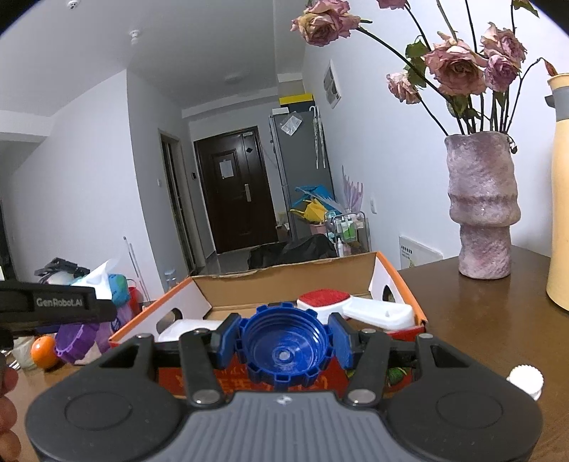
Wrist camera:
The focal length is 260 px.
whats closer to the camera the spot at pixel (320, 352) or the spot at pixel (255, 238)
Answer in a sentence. For the spot at pixel (320, 352) versus the spot at pixel (255, 238), closer to the camera is the spot at pixel (320, 352).
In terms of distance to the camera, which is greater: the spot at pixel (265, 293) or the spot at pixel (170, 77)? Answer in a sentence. From the camera's viewpoint, the farther of the spot at pixel (265, 293) and the spot at pixel (170, 77) is the spot at pixel (170, 77).
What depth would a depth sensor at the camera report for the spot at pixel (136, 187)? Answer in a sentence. The estimated depth of the spot at pixel (136, 187) from the camera is 2.27 meters.
